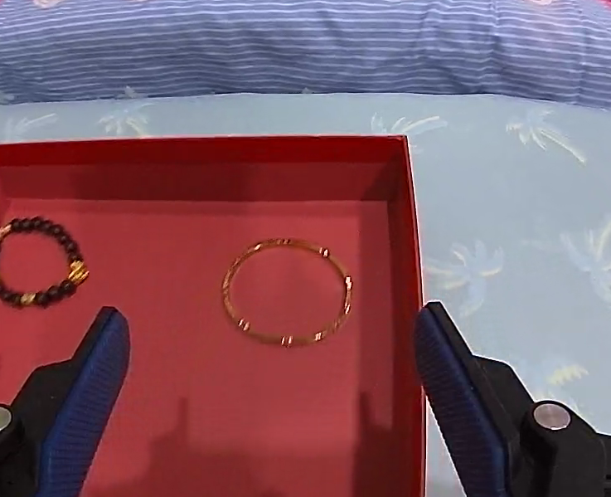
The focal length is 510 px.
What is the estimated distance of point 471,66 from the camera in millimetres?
317

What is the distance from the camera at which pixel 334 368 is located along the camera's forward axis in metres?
0.222

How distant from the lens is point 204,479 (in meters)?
0.198

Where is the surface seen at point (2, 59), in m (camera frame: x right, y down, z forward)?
(-0.252, -0.152, 0.354)

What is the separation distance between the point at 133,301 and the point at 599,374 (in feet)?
0.744

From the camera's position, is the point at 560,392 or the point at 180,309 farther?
the point at 180,309

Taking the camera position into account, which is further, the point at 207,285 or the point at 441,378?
the point at 207,285

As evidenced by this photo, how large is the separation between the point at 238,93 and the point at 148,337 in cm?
17.3

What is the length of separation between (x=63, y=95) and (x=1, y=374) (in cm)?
24.3

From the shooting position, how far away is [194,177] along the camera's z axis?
258mm

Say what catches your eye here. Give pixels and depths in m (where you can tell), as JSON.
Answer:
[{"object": "red box", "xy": [412, 293]}, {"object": "gold bangle", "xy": [288, 293]}, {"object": "beaded bracelet", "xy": [36, 261]}, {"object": "tabletop", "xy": [558, 211], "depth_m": 0.255}]

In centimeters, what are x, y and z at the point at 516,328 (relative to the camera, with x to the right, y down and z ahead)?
(9.8, 3.9, 22.3)

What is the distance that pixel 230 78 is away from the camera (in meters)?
0.349

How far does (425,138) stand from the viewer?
11.32 inches

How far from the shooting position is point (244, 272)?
0.250m

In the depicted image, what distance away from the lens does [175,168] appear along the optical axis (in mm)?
252

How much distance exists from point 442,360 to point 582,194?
209 mm

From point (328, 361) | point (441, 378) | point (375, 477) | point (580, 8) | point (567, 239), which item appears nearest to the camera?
point (441, 378)
